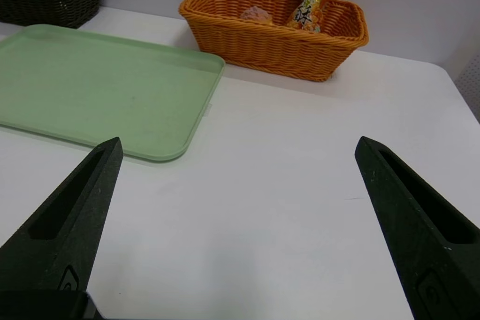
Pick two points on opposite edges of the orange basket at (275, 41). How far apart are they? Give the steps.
Physical size ≈ 26.8 cm
Opposite edges: (194, 35), (368, 35)
Size in pixels = 368 - 194 = 174 px
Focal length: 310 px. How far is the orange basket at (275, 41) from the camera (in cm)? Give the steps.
Distance from the camera = focal length * physical size / size in pixels = 310 * 26.8 / 174 = 47.7 cm
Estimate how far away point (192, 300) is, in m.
0.249
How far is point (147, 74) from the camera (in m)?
0.489
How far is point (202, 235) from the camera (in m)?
0.292
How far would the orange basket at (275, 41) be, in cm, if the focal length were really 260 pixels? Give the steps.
Distance from the camera = focal length * physical size / size in pixels = 260 * 26.8 / 174 = 40.0 cm
